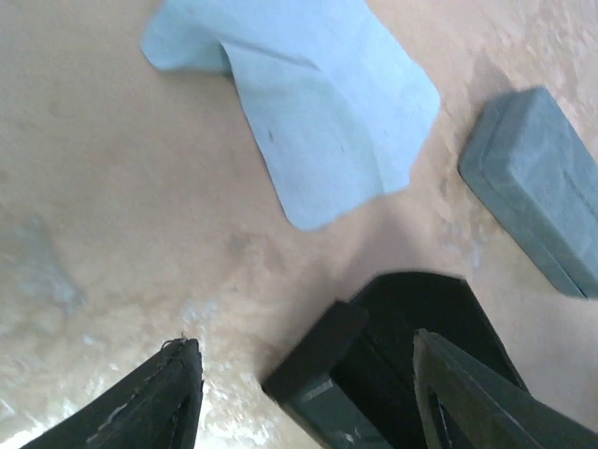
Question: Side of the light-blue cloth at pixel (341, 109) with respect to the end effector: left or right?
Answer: Right, I think.

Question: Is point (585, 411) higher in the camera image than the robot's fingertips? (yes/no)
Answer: No.

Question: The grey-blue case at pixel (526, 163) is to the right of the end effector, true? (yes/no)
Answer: Yes

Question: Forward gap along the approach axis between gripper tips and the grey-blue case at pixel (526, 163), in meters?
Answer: Roughly 0.125 m.

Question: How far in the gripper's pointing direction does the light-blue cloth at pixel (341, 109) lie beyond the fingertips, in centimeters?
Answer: That'd be 11.4 cm.

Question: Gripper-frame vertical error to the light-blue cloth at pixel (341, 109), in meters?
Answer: Move the gripper 0.046 m up.

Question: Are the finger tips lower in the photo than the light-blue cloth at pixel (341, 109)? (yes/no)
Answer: Yes.

